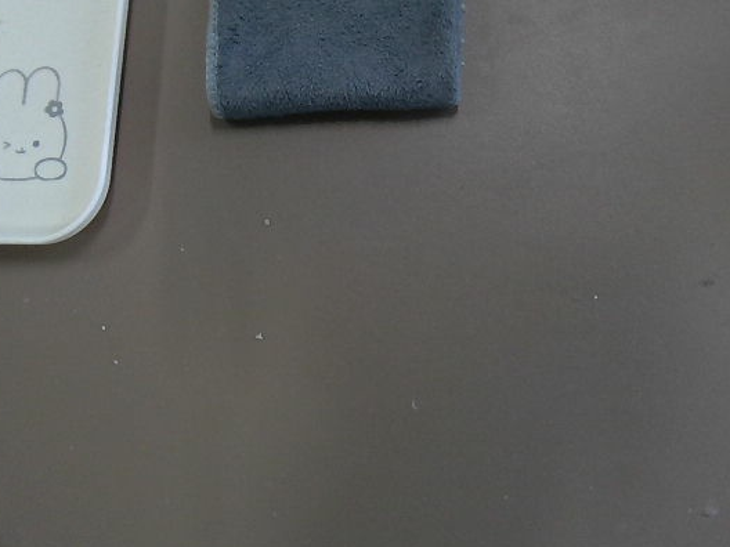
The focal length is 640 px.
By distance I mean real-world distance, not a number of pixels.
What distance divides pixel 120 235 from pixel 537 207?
20.4 cm

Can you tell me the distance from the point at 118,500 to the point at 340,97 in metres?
0.22

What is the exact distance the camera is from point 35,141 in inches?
13.23

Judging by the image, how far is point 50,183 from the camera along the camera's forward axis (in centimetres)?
33.0

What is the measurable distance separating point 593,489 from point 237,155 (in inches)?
8.86

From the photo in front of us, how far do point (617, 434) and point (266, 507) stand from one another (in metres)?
0.16

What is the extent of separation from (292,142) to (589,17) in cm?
15.3

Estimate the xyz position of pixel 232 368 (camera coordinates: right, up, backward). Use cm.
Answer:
(-6.3, -4.5, -30.2)

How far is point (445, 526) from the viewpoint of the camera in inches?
10.87

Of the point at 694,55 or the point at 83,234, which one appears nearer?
the point at 694,55

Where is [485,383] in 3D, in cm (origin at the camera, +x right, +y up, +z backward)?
(5.3, -4.9, -28.3)

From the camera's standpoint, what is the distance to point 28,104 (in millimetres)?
341

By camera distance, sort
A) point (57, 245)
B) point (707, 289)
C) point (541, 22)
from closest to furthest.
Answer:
point (707, 289), point (541, 22), point (57, 245)

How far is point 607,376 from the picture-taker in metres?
0.28

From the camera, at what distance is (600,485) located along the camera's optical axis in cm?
26.9

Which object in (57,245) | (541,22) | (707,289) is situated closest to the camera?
(707,289)

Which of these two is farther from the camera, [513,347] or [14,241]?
[14,241]

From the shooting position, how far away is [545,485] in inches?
10.73

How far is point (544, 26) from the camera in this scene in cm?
30.5

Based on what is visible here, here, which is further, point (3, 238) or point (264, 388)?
point (3, 238)

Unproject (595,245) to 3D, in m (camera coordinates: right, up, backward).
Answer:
(0.102, 0.013, -0.286)

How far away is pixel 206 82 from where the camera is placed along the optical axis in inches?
12.23

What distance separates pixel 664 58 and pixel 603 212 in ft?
0.25
